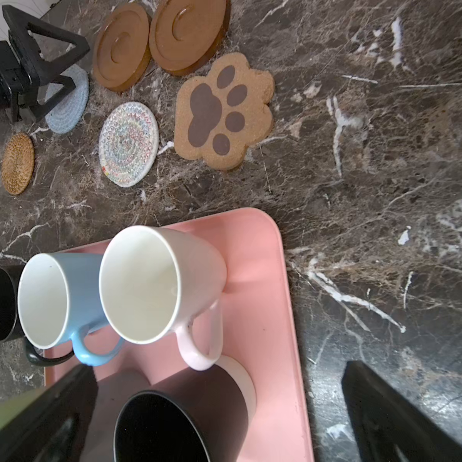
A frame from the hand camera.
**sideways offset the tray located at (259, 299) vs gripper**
Best guess: 4.1 centimeters to the right.

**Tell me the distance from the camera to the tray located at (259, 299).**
I'd say 25.3 centimeters.

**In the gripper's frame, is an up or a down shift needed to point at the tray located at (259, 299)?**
Move the gripper down.

